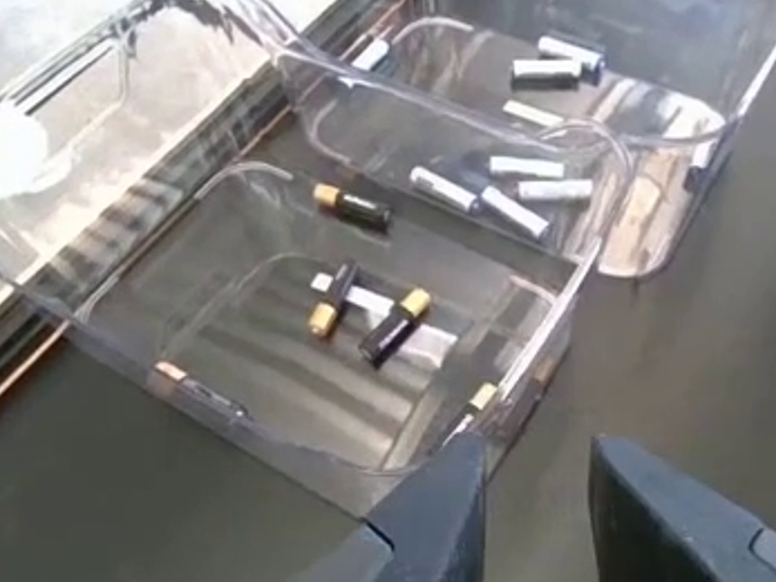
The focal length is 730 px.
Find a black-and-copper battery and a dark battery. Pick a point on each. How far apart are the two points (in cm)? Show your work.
Black-and-copper battery: pixel (388, 336), depth: about 35.5 cm
Dark battery: pixel (327, 312), depth: about 35.9 cm
Gap in the image plane: about 3.3 cm
Depth gap = 35.9 - 35.5 = 0.4 cm
Distance = sqrt(gap in the image plane^2 + depth gap^2) = sqrt(3.3^2 + 0.4^2) = 3.3 cm
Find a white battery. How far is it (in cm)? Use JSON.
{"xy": [506, 207], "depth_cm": 39.0}
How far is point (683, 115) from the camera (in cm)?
43.6
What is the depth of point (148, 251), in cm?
39.3
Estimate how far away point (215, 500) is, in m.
0.322
